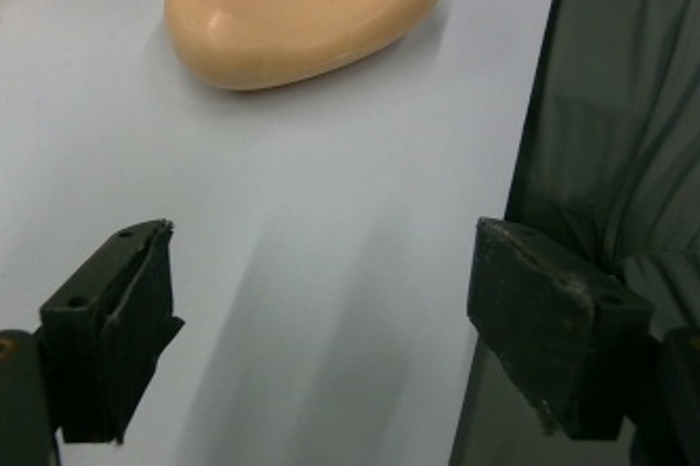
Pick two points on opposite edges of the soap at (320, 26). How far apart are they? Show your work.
Real size ≈ 8.1 cm
Edge pixels: (167, 26), (415, 26)
Size in the image = 415 - 167 = 248 px
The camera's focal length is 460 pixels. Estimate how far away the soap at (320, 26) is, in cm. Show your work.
Depth = focal length × real size / size in the image = 460 × 8.1 / 248 = 15.0 cm
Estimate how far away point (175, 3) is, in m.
0.146
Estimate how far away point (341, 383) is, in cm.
12.6
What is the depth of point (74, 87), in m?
0.166
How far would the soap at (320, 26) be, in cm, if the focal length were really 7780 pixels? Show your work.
Depth = focal length × real size / size in the image = 7780 × 8.1 / 248 = 254.1 cm
